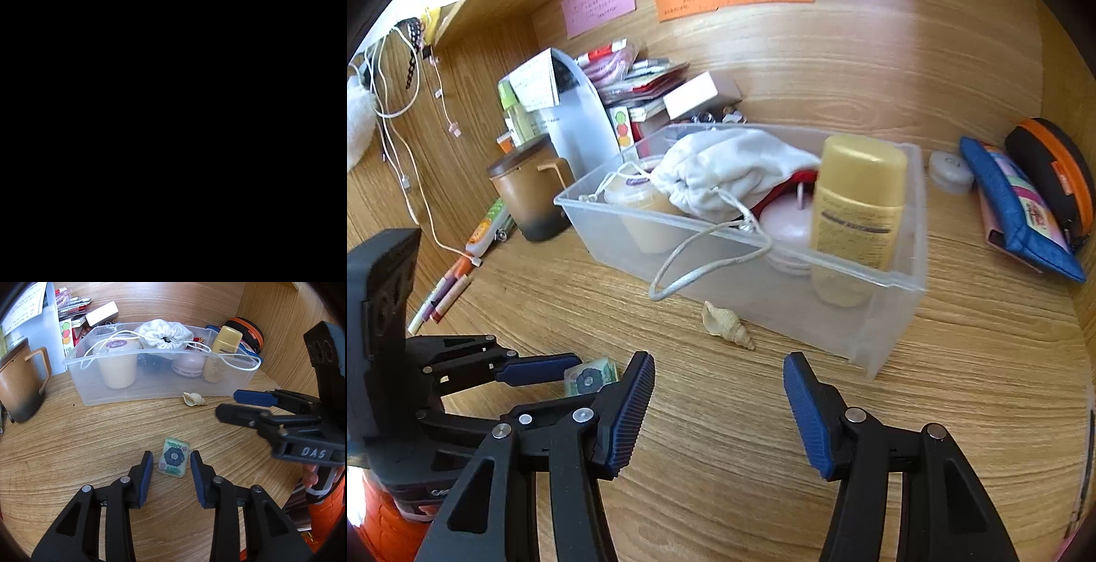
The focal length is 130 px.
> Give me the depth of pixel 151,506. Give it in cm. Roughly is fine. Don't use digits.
Ten centimetres
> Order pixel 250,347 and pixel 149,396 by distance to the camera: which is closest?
Pixel 149,396
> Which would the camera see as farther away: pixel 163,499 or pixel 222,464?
Pixel 222,464
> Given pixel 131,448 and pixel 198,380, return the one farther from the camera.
Pixel 198,380
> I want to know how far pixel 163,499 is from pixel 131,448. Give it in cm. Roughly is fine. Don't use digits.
Six centimetres
